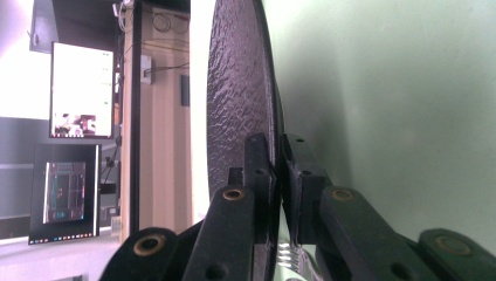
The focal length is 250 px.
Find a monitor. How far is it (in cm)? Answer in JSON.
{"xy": [83, 77], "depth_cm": 170.5}
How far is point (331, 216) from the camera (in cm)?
6.5
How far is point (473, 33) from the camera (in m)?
0.123
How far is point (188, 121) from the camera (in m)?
1.668
